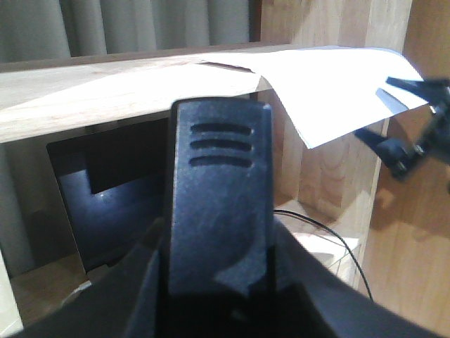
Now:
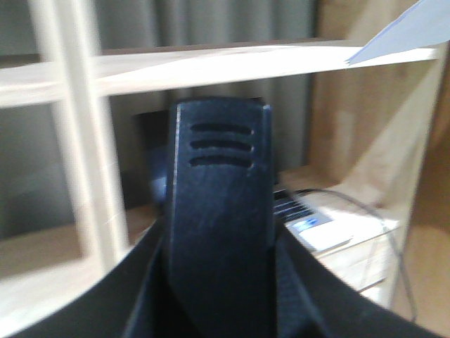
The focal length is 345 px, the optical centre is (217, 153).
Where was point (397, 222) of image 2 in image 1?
[358, 240]
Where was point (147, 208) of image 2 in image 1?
[72, 257]
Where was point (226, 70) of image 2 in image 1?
[169, 91]
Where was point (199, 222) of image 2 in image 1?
moved
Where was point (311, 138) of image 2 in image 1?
hidden
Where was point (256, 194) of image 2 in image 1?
moved
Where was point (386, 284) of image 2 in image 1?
hidden
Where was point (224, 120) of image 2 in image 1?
moved
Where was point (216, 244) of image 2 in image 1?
moved
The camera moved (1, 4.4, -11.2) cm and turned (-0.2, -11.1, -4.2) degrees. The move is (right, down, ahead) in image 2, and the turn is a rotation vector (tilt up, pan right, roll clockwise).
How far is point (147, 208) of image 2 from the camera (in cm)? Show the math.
Same point in image 1: (72, 257)
Lens distortion: small
Corrected for the turn = (72, 257) rotated by (0.2, 11.1, 4.2) degrees = (139, 242)
Disparity in y = 242 − 208 = 34 px
Pixels from centre = 242 − 153 = 89 px
Depth = (focal length × move down − pixels from centre × move ahead) / disparity = (345 × 4.4 − 89 × (-11.2)) / 34 = (1518 − (-996.8)) / 34 = 2514.8 / 34 = 74.0 cm
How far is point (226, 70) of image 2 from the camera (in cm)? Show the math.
Same point in image 1: (169, 91)
Lens distortion: small
Corrected for the turn = (169, 91) rotated by (0.2, 11.1, 4.2) degrees = (241, 89)
Disparity in y = 89 − 70 = 19 px
Pixels from centre = 89 − 153 = -64 px
Depth = (focal length × move down − pixels from centre × move ahead) / disparity = (345 × 4.4 − (-64) × (-11.2)) / 19 = (1518 − 716.8) / 19 = 801.2 / 19 = 42.2 cm
